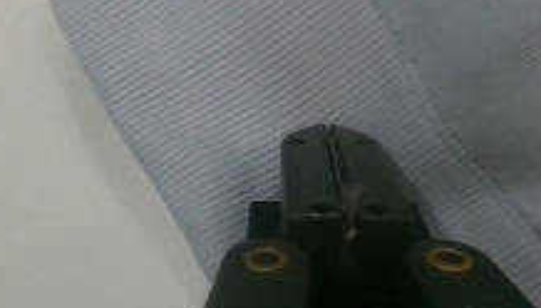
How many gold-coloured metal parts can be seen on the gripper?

There are two gold-coloured metal parts on the gripper.

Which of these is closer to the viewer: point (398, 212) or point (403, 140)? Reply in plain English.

Should be point (398, 212).

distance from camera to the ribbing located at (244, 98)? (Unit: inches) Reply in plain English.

Somewhere near 4.8 inches.

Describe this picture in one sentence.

A black gripper with its jaws close together is over a finely striped grey-blue cloth, with a plain whitish surface to the left.

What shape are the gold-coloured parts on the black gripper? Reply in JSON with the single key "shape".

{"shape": "ring"}

